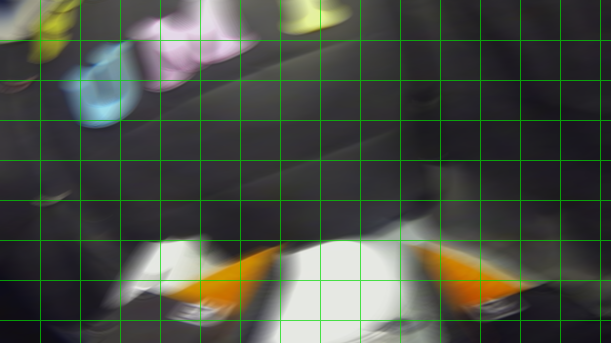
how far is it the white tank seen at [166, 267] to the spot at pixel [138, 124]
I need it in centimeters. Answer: 57.7 cm.
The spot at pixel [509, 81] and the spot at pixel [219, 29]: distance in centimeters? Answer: 89.2 cm.
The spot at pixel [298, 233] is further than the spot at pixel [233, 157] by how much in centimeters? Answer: 16.8 cm.
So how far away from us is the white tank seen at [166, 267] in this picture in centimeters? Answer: 54.3 cm.
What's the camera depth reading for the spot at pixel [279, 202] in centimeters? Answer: 95.2 cm.
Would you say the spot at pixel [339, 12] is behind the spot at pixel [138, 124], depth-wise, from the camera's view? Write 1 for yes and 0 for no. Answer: 0
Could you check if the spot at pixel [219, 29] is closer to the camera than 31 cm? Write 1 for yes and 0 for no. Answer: 0
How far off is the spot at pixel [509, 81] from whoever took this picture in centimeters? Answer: 47.7 cm.
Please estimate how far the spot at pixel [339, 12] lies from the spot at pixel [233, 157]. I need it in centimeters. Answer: 66.0 cm.
